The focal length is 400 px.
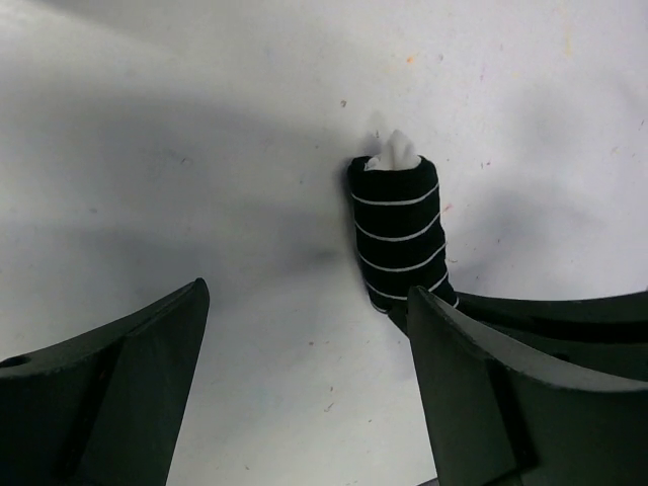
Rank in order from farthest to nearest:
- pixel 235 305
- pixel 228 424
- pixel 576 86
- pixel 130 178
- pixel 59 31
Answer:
pixel 576 86, pixel 228 424, pixel 235 305, pixel 130 178, pixel 59 31

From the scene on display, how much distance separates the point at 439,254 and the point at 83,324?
0.154 metres

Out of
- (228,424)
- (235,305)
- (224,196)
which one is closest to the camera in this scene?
(224,196)

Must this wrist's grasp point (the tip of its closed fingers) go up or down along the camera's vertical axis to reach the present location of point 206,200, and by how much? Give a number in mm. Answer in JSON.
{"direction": "up", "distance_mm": 36}

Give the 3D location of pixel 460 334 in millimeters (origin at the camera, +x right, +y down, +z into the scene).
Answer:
(34, 22, 97)

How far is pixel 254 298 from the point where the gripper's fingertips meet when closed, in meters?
0.048

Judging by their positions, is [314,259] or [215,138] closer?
[215,138]

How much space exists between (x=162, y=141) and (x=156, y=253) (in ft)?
0.143

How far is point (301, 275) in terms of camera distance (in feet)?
0.654

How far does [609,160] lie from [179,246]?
374 millimetres

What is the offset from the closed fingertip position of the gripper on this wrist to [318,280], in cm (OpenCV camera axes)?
(0.4, 0.1, 5.8)

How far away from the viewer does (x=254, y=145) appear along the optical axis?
163 millimetres

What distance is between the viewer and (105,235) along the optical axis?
0.143 metres

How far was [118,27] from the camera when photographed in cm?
12.4

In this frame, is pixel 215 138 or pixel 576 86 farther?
pixel 576 86

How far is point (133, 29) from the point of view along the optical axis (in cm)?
12.6

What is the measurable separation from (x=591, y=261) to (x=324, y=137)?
14.47 inches

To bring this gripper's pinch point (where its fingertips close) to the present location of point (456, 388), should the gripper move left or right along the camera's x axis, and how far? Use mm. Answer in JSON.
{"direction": "right", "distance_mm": 38}

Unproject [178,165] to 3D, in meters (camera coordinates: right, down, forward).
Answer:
(-0.054, -0.030, 0.149)

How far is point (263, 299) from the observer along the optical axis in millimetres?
192

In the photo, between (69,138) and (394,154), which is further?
(394,154)

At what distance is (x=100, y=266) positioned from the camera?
0.145 metres

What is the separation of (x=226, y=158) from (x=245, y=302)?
0.222 feet

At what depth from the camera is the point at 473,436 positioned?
85 mm

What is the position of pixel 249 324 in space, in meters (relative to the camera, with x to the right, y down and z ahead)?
(-0.035, 0.038, 0.192)

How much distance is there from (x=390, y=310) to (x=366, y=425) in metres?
0.116

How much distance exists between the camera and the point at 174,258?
0.160 m
